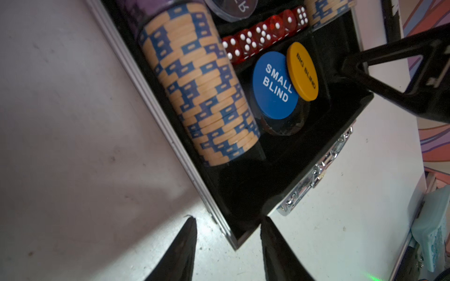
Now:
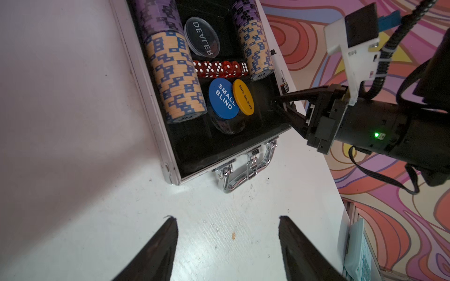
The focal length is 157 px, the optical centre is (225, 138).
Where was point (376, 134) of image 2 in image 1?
out of view
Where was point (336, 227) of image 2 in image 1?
[411, 187]
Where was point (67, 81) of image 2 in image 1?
out of view
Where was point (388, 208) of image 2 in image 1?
out of view
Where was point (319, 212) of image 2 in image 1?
[397, 160]
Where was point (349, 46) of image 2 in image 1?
moved
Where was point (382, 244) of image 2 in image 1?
out of view
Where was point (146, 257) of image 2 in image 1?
on the gripper
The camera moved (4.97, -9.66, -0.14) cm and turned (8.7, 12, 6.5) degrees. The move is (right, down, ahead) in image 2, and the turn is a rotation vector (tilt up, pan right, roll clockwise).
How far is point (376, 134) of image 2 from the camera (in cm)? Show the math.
Same point in image 1: out of view, so can't triangulate
Depth ≈ 18.7 cm
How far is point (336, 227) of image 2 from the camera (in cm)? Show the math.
Same point in image 1: (411, 187)
Lens distortion: small, but non-square pixels can throw off triangulation
Depth ≈ 38.2 cm
